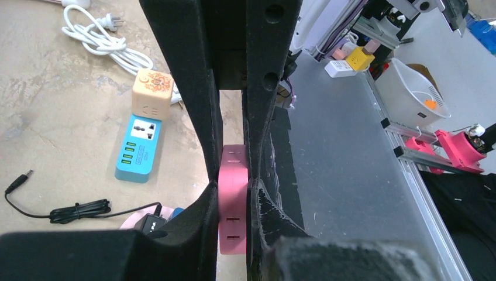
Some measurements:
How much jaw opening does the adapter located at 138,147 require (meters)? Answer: About 0.049 m, judging by the image.
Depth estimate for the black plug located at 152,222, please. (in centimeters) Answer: The camera is 28.8 cm from the black plug located at 152,222.
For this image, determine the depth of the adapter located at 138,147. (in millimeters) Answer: The depth is 383 mm.
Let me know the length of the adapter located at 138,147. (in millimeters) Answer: around 106 mm
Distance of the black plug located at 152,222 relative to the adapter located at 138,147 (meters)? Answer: That's roughly 0.139 m.
